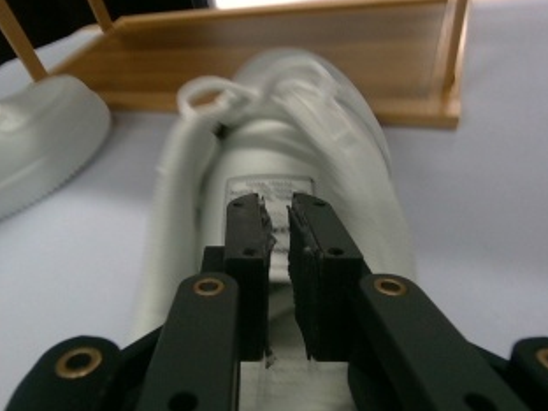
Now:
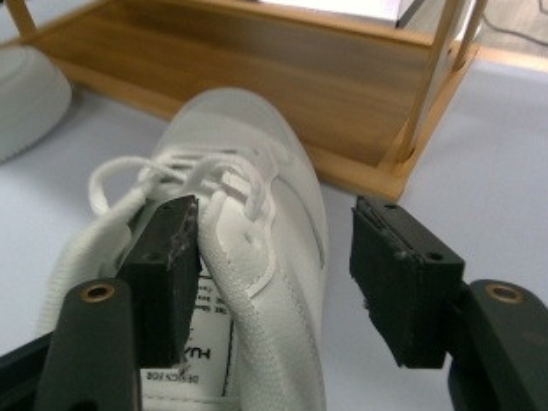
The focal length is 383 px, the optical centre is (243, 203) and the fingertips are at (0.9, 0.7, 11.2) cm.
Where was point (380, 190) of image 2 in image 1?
[438, 117]
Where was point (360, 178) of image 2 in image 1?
[414, 111]
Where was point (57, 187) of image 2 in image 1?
[124, 192]
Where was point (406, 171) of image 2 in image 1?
[455, 97]
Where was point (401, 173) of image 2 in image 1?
[451, 99]
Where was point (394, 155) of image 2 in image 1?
[440, 85]
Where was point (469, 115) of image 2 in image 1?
[488, 43]
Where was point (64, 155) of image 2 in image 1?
[119, 166]
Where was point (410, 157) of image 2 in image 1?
[453, 85]
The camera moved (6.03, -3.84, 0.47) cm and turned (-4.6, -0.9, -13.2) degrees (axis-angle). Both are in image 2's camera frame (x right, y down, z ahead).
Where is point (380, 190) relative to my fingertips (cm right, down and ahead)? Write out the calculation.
Match in image 1: (438, 117)
Lens distortion: small
Corrected for the turn = (438, 117) rotated by (4.6, 0.9, 13.2) degrees = (467, 133)
Shift in x = 467 − 380 = 87 px
Pixels from centre = 467 − 243 = 224 px
Depth = (focal length × move right − pixels from centre × move ahead) ÷ shift = (383 × 6.03 − 224 × 0.47) ÷ 87 = (2309.49 − 105.28) ÷ 87 = 2204.21 ÷ 87 = 25.3 cm
Right of the camera = (x − centre x) × depth ÷ focal length = (380 − 243) × 25.3 ÷ 383 = 9.0 cm
Down from the camera = (y − centre y) × depth ÷ focal length = (190 − 203) × 25.3 ÷ 383 = -0.9 cm
Offset = (right, down, depth) − fingertips = (9.0, -0.9, 25.3) − (0.9, 0.7, 11.2) = (8.1, -1.6, 14.1) cm
Between the fingers? no
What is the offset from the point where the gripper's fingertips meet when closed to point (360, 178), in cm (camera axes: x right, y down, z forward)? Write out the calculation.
Match in image 1: (414, 111)
Lens distortion: small
Corrected for the turn = (414, 111) rotated by (4.6, 0.9, 13.2) degrees = (445, 121)
Shift in x = 445 − 360 = 85 px
Pixels from centre = 445 − 243 = 202 px
Depth = (focal length × move right − pixels from centre × move ahead) ÷ shift = (383 × 6.03 − 202 × 0.47) ÷ 85 = (2309.49 − 94.94) ÷ 85 = 2214.55 ÷ 85 = 26.1 cm
Right of the camera = (x − centre x) × depth ÷ focal length = (360 − 243) × 26.1 ÷ 383 = 8.0 cm
Down from the camera = (y − centre y) × depth ÷ focal length = (178 − 203) × 26.1 ÷ 383 = -1.7 cm
Offset = (right, down, depth) − fingertips = (8.0, -1.7, 26.1) − (0.9, 0.7, 11.2) = (7.1, -2.4, 14.9) cm
Between the fingers? no
